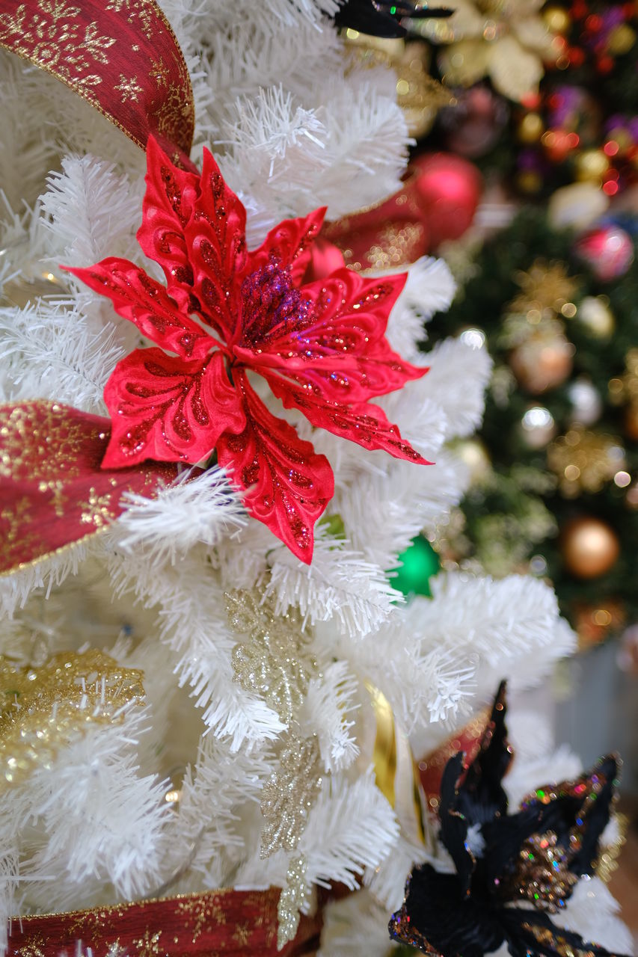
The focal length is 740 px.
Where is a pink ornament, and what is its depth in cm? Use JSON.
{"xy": [446, 194], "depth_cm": 76.8}
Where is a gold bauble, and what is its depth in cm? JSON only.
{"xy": [542, 362], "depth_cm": 83.1}
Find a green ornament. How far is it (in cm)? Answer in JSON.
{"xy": [416, 568], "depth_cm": 54.8}
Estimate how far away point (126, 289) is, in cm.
36.4
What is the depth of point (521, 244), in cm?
83.0
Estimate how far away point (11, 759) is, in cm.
37.1
